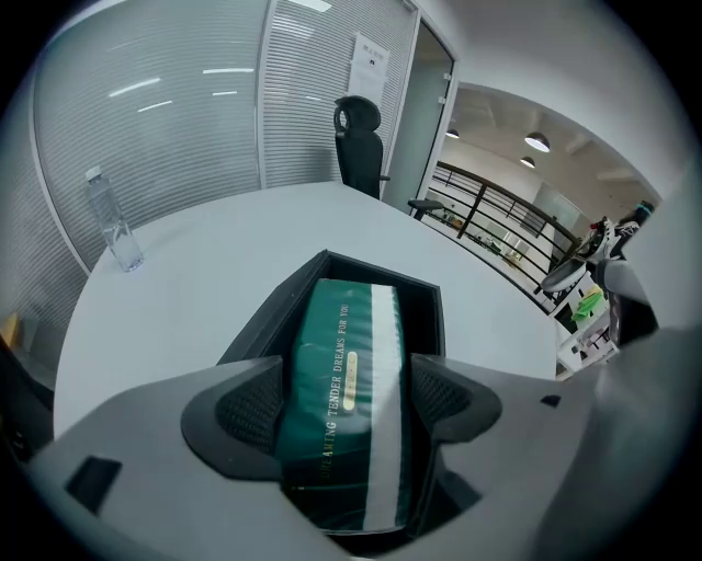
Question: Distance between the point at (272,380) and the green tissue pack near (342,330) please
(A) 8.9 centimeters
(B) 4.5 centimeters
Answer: (B)

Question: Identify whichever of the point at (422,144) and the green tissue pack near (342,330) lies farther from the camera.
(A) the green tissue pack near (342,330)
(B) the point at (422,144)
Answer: (B)

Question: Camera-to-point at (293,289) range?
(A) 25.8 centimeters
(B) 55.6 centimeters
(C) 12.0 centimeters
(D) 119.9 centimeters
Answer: (C)

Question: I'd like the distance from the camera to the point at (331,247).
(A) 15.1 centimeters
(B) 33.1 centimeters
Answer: (B)

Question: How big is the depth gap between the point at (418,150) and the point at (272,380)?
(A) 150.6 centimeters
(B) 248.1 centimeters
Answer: (A)

